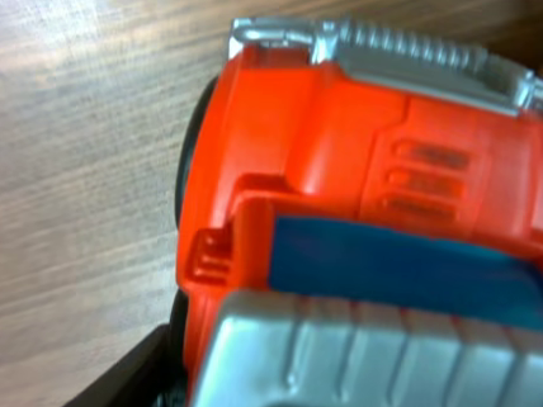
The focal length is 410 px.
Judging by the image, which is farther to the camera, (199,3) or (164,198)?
(164,198)

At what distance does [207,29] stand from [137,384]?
92 millimetres

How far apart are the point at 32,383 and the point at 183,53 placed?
0.160 m

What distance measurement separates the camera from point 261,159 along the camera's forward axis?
2.57 inches

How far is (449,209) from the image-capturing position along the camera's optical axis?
61mm

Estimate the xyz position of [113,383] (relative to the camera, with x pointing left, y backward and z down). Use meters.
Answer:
(0.025, -0.069, 0.028)

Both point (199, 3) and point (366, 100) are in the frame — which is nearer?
point (366, 100)

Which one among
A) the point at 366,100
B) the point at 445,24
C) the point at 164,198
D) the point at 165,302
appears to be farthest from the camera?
the point at 165,302

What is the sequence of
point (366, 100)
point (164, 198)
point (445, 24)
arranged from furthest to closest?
1. point (164, 198)
2. point (445, 24)
3. point (366, 100)

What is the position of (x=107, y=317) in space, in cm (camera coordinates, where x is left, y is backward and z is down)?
(6.4, -17.2, 4.5)

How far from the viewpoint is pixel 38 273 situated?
163mm

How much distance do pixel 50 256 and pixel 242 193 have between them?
12.3 cm

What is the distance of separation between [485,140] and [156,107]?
0.099 m

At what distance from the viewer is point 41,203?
0.149 meters

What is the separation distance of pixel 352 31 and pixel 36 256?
0.141m

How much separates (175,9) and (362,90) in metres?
0.078

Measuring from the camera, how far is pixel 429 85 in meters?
0.062

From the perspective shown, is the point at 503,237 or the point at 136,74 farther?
the point at 136,74

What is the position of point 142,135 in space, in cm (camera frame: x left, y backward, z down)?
(4.0, -13.5, -2.2)

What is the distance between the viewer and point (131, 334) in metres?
0.175

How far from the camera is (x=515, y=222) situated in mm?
61

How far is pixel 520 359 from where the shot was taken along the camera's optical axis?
0.141 feet

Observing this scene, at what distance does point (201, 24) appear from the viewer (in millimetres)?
118
